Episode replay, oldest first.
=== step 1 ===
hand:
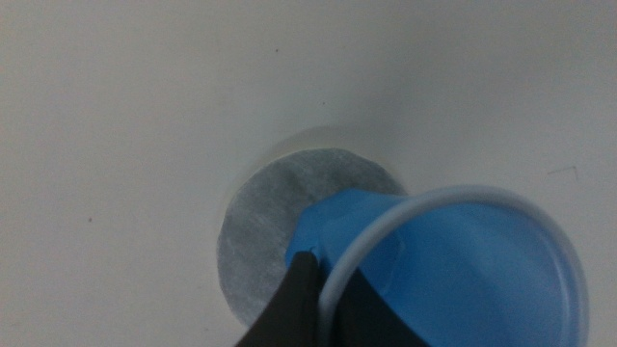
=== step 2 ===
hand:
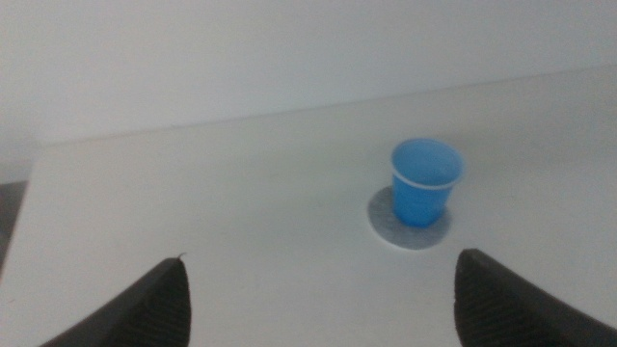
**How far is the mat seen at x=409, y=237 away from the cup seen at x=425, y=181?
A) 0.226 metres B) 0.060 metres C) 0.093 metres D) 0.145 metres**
B) 0.060 metres

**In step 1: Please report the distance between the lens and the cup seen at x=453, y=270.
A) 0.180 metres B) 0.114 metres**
A) 0.180 metres

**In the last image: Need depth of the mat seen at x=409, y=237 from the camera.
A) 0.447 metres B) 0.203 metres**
A) 0.447 metres

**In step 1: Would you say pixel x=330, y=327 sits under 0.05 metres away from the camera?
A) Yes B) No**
B) No

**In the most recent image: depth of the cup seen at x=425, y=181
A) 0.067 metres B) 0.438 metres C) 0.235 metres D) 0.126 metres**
B) 0.438 metres

